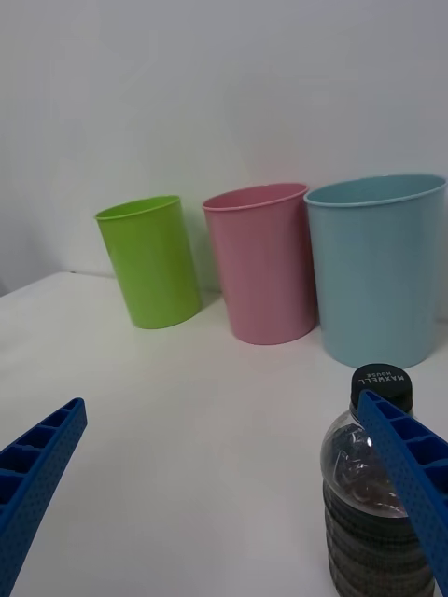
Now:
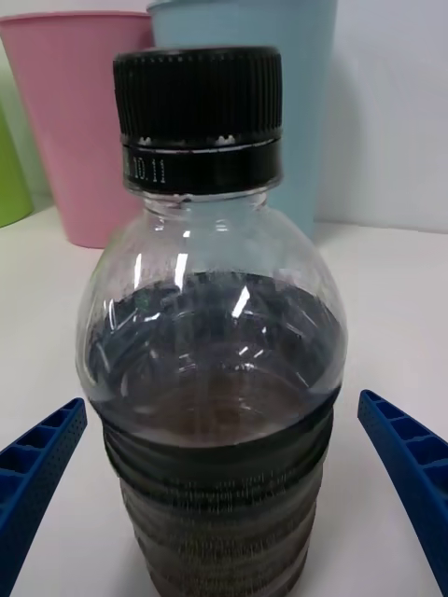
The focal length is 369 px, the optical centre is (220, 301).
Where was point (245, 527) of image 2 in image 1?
[398, 557]
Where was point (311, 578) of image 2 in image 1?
out of view
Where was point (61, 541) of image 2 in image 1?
[276, 558]
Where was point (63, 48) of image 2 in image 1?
[247, 224]
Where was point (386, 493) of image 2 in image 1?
out of view
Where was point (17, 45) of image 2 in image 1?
[217, 222]
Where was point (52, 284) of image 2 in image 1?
[231, 375]
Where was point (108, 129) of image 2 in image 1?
[272, 267]
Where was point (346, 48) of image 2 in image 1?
out of view
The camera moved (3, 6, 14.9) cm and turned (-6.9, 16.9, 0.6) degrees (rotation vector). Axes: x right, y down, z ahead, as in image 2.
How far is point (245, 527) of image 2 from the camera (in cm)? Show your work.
In image 1: (398, 557)
Lens distortion: too large to triangulate
Estimated depth ~ 8.8 cm
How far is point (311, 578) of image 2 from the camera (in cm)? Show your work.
In image 1: out of view, so can't triangulate
Estimated depth ~ 14.8 cm
